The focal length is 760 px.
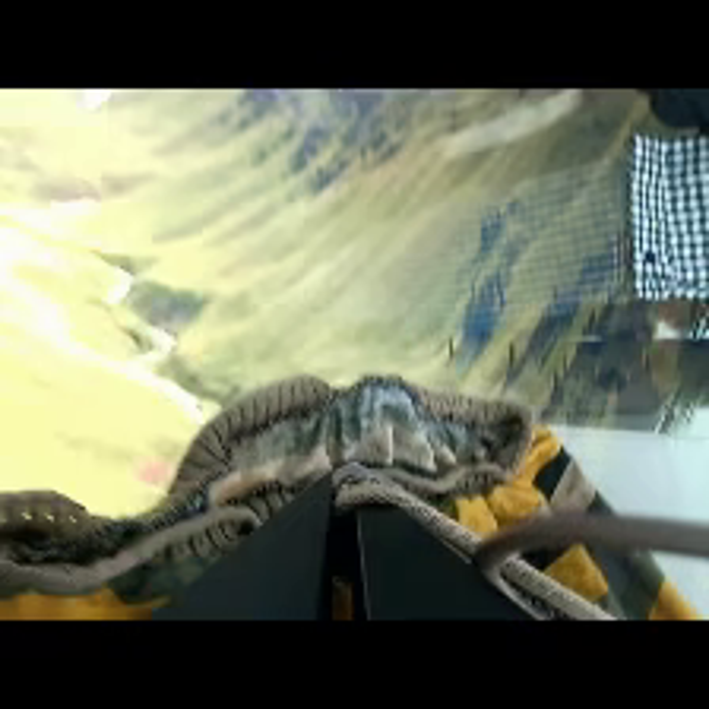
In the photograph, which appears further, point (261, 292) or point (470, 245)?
point (470, 245)

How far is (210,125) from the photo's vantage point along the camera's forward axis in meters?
0.329

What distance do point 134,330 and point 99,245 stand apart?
3.5cm

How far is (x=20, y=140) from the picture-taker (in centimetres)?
26.8

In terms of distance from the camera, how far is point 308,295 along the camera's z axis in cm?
37.3

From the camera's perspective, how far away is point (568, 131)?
1.934 ft

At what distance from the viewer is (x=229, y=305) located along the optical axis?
33.5cm

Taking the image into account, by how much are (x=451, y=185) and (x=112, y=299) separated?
0.831 ft

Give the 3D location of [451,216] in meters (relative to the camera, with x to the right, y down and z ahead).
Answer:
(0.074, -0.094, 0.469)

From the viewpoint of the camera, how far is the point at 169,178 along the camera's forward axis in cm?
31.3

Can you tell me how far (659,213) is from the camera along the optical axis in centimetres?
66.3

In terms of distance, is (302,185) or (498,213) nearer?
(302,185)

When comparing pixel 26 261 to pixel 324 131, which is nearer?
pixel 26 261

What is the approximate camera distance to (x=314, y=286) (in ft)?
1.236

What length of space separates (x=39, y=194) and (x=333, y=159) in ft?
0.537

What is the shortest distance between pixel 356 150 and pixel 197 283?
0.132 m

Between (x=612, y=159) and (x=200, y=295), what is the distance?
460 millimetres

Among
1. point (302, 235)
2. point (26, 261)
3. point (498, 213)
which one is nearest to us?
point (26, 261)

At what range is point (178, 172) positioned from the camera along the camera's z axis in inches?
12.44

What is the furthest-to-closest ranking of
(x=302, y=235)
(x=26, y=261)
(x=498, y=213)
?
(x=498, y=213), (x=302, y=235), (x=26, y=261)

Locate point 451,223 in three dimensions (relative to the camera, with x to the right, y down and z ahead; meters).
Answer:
(0.074, -0.090, 0.469)

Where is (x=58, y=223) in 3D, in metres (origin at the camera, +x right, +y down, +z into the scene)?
(-0.099, -0.053, 0.277)
